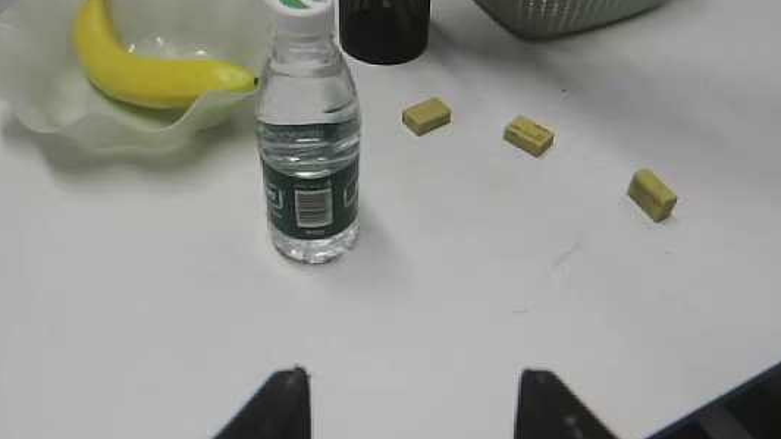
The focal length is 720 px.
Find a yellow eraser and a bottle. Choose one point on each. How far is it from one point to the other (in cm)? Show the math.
Yellow eraser: pixel (651, 194), depth ≈ 48.4 cm
Bottle: pixel (309, 103), depth ≈ 36.1 cm
Gap in the image plane ≈ 21.8 cm
Depth gap = 48.4 - 36.1 = 12.3 cm
Distance = sqrt(gap in the image plane^2 + depth gap^2) = sqrt(21.8^2 + 12.3^2) = 25.0 cm
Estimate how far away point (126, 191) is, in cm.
48.5
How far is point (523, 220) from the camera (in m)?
0.484
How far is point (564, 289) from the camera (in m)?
0.445
